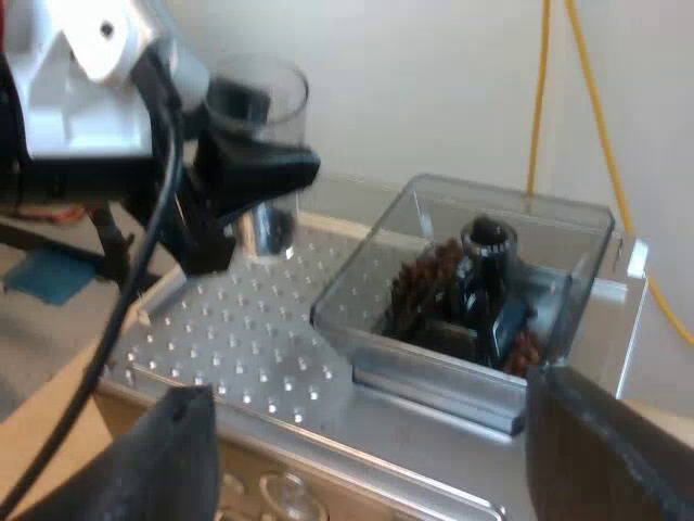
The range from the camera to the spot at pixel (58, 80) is 265 millimetres.
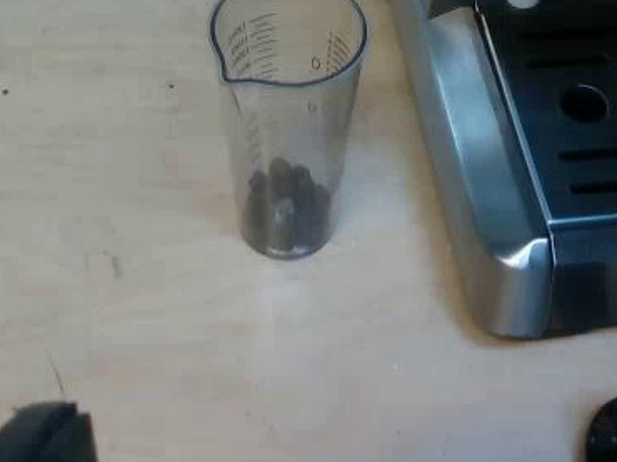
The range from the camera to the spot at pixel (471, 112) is 392 millimetres.
